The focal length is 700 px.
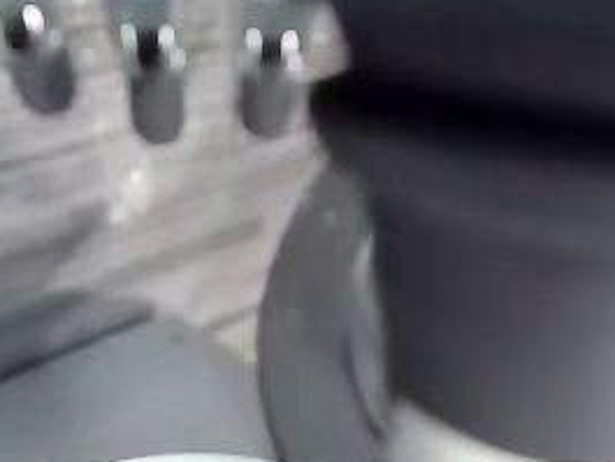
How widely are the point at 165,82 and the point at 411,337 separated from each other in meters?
0.094

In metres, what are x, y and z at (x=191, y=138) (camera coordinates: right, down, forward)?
(-0.129, -0.104, 0.776)

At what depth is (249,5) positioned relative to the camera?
0.423 ft

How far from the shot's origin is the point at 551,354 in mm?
58

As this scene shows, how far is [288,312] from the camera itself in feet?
1.894

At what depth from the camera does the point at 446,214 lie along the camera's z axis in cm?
5.7

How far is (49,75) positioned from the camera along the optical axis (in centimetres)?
14.7

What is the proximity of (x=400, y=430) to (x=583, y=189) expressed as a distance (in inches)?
1.26

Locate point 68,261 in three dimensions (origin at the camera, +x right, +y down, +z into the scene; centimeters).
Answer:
(-24.9, 2.9, 70.7)

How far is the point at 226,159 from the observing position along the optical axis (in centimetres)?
82.1

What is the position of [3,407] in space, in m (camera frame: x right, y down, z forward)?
(-0.287, 0.166, 0.622)

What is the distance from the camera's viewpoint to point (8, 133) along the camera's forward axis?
62.0cm

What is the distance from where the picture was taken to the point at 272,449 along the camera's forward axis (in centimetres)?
57.7

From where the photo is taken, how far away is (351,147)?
0.062 meters

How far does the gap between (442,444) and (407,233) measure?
21mm
